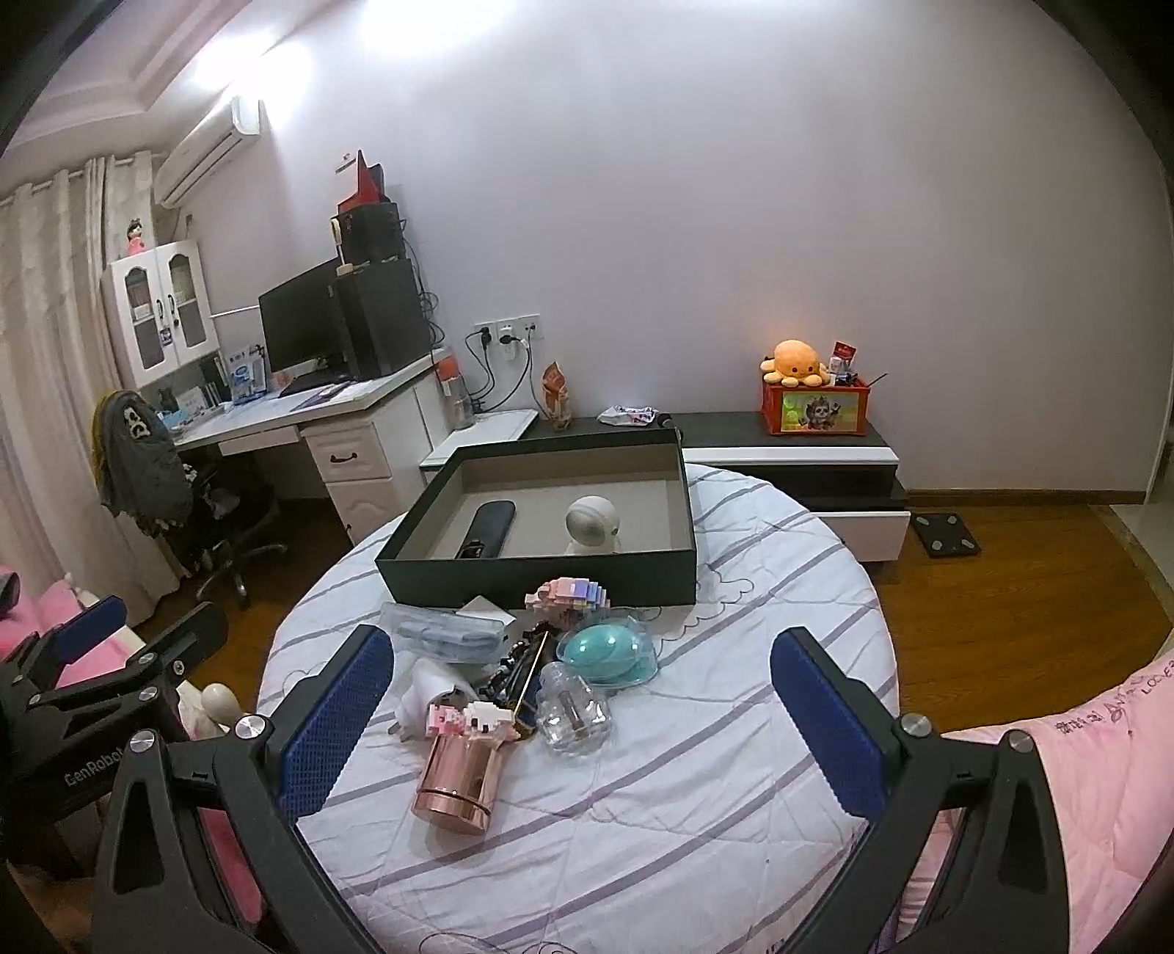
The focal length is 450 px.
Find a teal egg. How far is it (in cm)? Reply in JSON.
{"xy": [604, 649], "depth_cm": 30.1}
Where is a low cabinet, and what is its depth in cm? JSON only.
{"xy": [807, 456], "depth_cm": 114.8}
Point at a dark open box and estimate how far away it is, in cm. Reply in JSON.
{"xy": [539, 579], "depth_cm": 35.8}
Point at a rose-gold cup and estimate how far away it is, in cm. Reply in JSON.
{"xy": [461, 773], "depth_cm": 21.6}
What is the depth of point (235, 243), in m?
1.46
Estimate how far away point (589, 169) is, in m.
1.15
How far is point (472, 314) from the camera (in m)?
1.49
